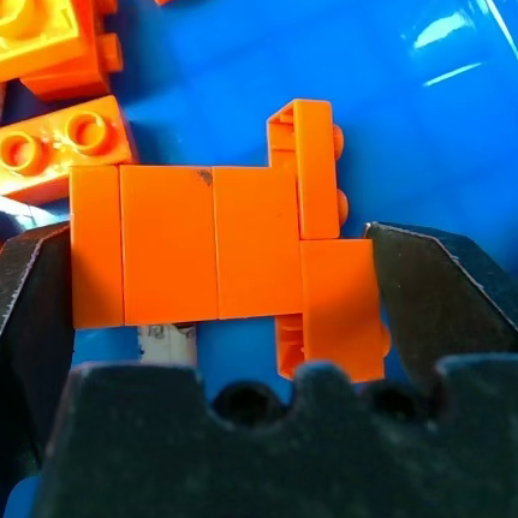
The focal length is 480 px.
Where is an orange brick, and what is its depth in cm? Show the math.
Location: (168, 238)
Edges: (166, 167), (171, 322)
Size in pixels = √((171 − 166)² + (322 − 167)²) = 155 px
Real size ≈ 3.1 cm
Distance from the camera = focal length × real size ÷ size in pixels = 480 × 3.1 ÷ 155 = 9.6 cm
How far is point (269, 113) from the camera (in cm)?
11.8
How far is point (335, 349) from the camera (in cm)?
9.7
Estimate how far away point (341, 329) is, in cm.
9.8
